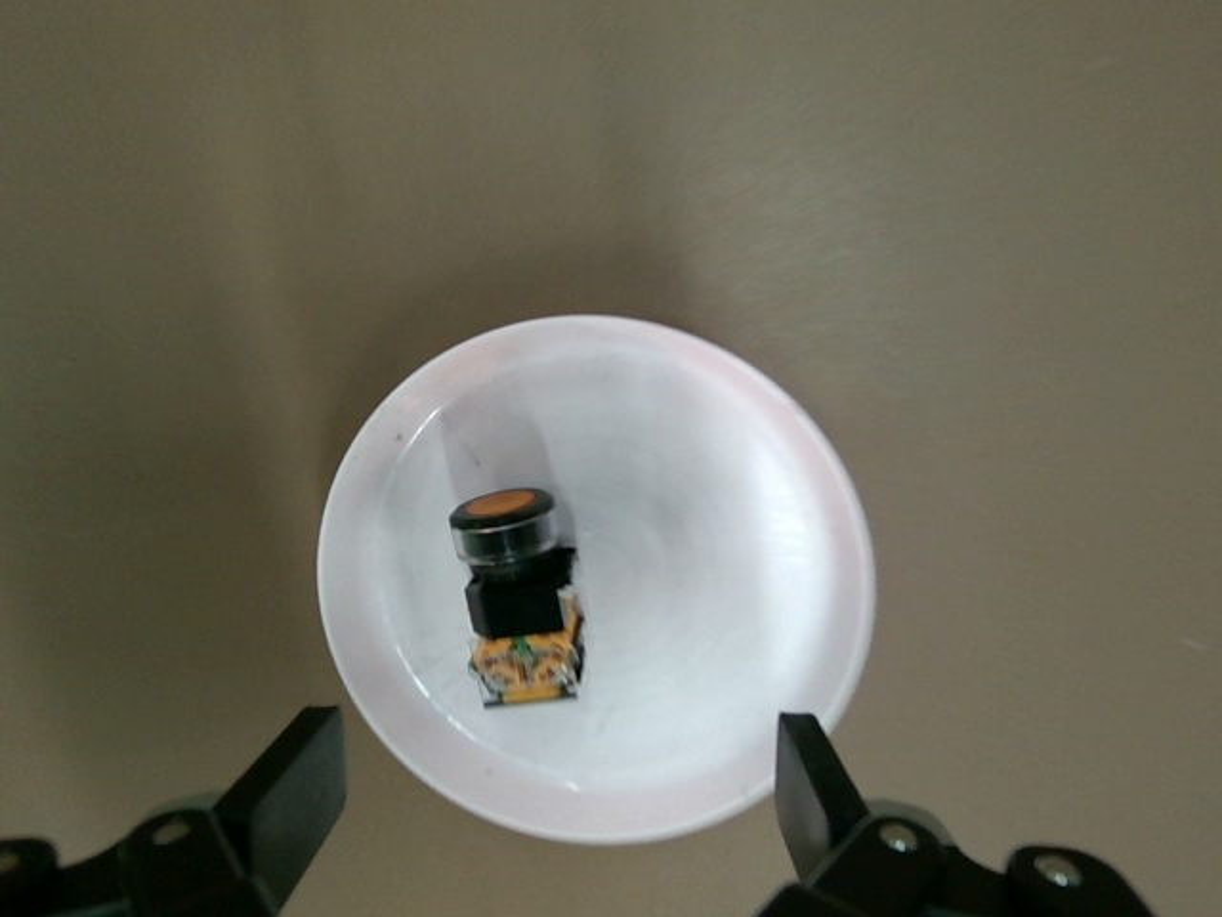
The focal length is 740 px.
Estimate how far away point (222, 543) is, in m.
0.271
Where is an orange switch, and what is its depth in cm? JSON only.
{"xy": [510, 602], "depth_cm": 23.3}
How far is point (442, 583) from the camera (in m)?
0.262
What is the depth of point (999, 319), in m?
0.235
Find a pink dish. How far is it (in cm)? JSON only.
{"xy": [762, 574], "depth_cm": 25.0}
